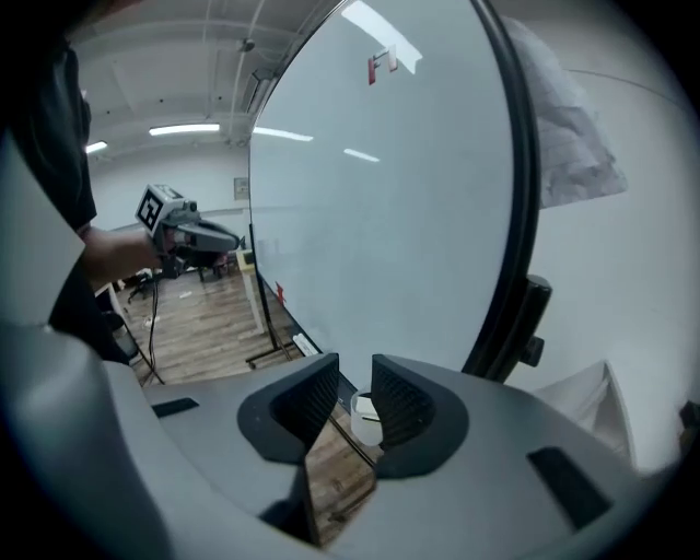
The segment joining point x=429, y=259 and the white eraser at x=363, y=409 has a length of 21.1 cm.
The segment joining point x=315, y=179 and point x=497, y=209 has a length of 28.7 cm.
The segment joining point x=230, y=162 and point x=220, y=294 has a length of 304.9 cm.
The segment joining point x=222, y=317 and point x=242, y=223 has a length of 259.5 cm.
